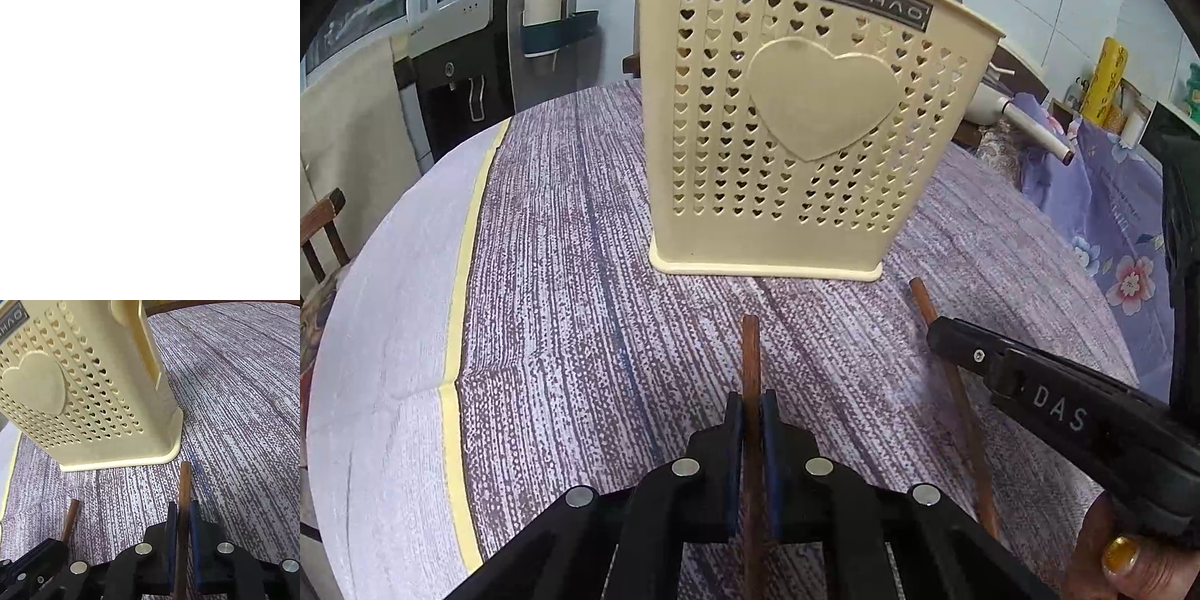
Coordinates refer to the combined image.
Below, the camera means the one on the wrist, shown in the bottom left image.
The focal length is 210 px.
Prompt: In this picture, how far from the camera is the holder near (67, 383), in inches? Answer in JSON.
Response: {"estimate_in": 4.5}

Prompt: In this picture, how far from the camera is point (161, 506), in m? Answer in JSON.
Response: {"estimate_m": 0.142}

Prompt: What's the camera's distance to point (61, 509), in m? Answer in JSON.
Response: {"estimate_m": 0.178}

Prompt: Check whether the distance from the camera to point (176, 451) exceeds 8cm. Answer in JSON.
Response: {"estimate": true}

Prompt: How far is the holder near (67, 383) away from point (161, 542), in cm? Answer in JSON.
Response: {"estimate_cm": 9.9}

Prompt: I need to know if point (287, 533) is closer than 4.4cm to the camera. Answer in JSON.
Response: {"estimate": false}

